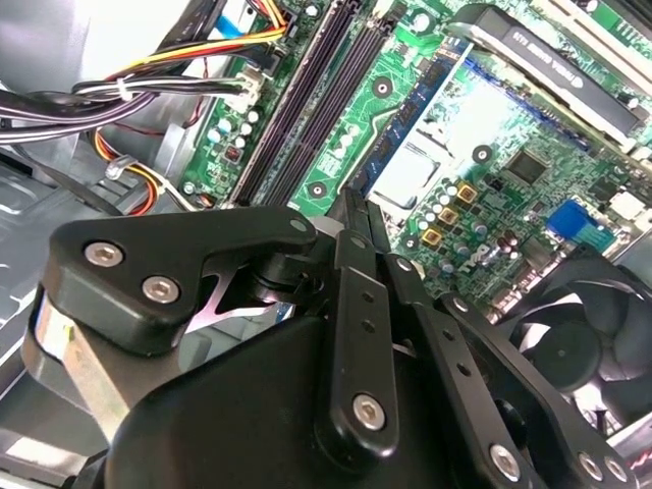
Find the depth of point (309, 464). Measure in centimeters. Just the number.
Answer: 6.0
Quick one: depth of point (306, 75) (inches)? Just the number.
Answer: 8.8
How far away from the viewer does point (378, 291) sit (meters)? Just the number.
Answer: 0.101
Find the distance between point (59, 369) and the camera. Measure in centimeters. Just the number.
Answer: 8.1
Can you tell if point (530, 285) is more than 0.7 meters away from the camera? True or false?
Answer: false
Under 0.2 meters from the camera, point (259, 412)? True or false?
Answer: true
